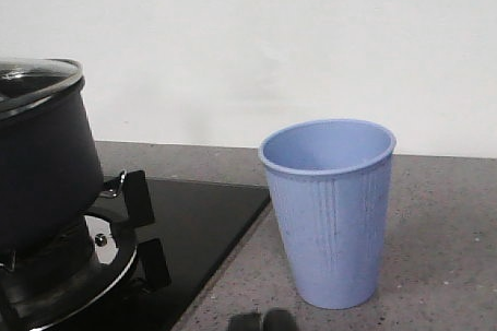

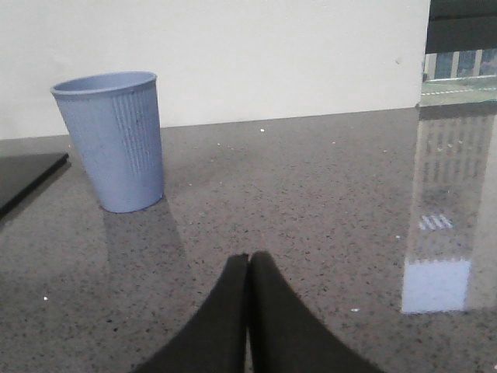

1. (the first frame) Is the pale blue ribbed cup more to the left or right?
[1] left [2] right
2
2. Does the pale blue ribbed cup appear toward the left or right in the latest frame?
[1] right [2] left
2
